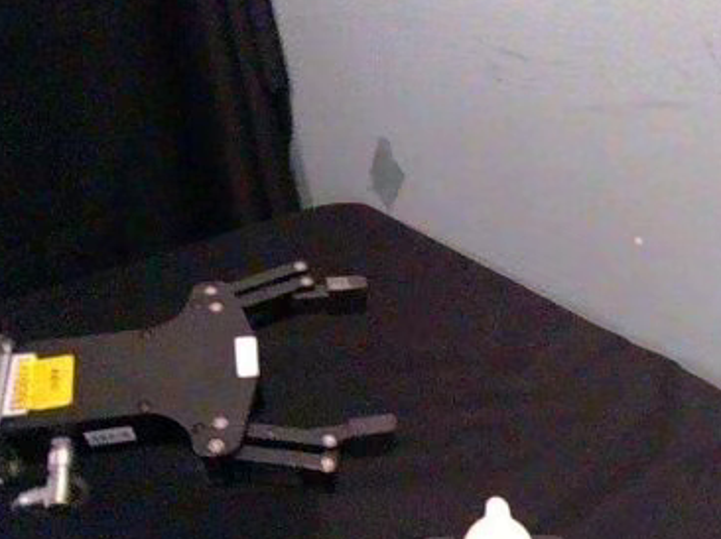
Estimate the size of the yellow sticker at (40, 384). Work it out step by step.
Real size ≈ 2.4 cm
Edge pixels: (10, 384), (73, 384)
Apparent size = 73 − 10 = 63 px
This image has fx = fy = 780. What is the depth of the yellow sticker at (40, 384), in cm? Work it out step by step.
Depth = focal length × real size ÷ apparent size = 780 × 2.4 ÷ 63 = 29.7 cm
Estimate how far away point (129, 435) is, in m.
0.302
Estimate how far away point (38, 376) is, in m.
0.301
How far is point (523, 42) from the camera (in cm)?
53.7
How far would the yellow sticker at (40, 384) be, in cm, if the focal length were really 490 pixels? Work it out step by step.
Depth = focal length × real size ÷ apparent size = 490 × 2.4 ÷ 63 = 18.7 cm
